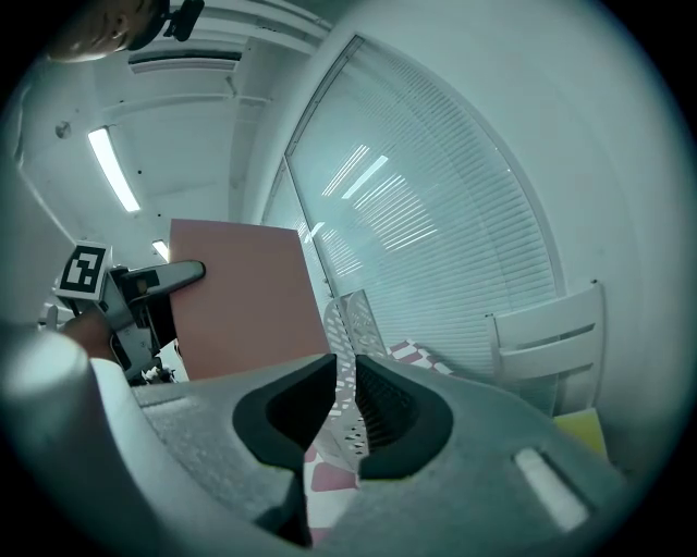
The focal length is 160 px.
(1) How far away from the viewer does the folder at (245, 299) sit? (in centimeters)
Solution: Somewhere near 22.1cm.
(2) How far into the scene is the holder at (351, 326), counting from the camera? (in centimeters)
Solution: I'd say 44.1cm.
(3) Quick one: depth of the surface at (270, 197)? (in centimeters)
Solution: I'd estimate 167.7cm.
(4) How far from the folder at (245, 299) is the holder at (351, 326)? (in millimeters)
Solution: About 294mm, straight-line.
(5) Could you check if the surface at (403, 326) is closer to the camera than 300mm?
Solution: no
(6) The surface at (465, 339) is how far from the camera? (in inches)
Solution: The depth is 21.1in.
